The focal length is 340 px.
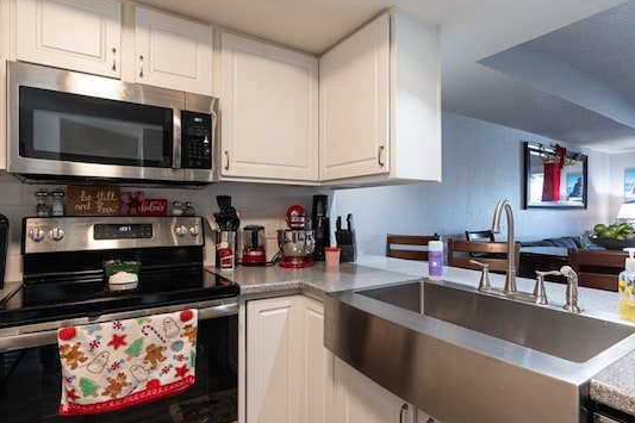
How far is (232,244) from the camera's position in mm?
1859

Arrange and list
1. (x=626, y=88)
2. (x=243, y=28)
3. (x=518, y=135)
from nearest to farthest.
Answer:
(x=243, y=28) < (x=626, y=88) < (x=518, y=135)

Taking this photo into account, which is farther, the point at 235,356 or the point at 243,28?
the point at 243,28

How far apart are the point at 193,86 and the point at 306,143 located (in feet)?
2.21

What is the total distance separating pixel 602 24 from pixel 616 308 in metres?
2.32

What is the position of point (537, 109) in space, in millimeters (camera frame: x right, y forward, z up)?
(2087, 3178, 969)

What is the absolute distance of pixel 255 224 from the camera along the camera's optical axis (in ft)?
6.99

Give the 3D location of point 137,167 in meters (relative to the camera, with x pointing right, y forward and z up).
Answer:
(-0.79, 1.51, 0.19)

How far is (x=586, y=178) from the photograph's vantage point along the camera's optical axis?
568 cm

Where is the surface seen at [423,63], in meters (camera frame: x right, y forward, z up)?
(0.51, 1.63, 0.71)

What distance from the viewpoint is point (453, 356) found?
802 millimetres

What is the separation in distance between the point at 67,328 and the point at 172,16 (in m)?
1.41

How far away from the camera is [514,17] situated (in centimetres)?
157

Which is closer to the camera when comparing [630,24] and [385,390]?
[385,390]

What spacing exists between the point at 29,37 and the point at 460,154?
143 inches

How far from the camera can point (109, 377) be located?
1.15 m

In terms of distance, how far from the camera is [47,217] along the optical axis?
1497mm

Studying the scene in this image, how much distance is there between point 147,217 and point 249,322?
29.7 inches

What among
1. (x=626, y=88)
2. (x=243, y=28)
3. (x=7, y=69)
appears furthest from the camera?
(x=626, y=88)

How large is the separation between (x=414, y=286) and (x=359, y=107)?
36.1 inches

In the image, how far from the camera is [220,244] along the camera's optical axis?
184cm

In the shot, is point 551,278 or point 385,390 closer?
point 385,390

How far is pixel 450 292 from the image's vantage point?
1.45 m
